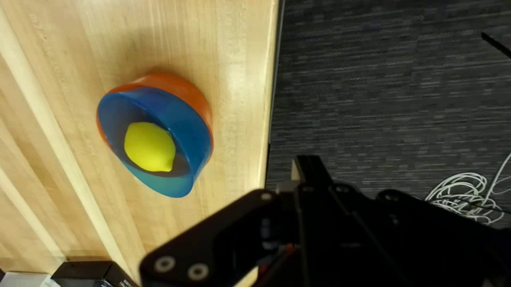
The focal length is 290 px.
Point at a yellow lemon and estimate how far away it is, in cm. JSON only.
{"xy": [149, 146], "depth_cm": 29.3}
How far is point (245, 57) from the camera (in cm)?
27.7
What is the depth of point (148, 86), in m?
0.262
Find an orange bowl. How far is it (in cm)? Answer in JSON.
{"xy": [177, 84], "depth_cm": 27.9}
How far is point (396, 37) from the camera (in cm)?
122.6
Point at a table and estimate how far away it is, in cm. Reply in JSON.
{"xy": [235, 119], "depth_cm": 32.4}
